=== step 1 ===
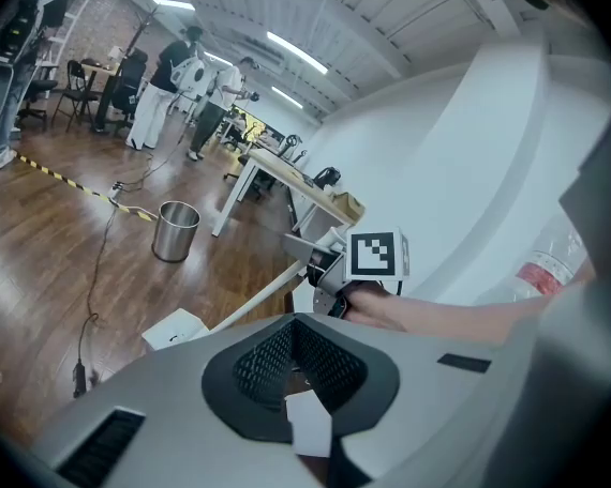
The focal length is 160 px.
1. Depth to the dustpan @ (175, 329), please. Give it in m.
approx. 0.57 m
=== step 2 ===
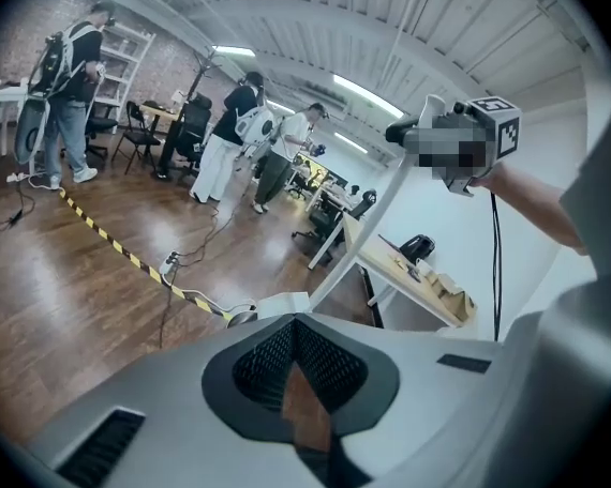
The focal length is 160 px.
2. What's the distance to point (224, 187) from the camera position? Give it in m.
approx. 1.81 m
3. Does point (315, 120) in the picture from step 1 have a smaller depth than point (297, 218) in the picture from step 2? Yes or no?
no
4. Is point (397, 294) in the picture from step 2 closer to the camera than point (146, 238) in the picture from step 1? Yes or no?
no
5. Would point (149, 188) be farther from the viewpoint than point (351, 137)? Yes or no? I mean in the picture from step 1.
no
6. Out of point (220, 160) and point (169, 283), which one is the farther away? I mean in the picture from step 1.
point (220, 160)
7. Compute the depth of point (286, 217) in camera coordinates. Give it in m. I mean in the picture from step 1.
approx. 2.59 m
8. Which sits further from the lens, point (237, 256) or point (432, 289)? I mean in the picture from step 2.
point (237, 256)
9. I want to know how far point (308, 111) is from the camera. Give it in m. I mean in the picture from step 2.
approx. 1.82 m
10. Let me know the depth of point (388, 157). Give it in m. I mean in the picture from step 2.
approx. 4.38 m
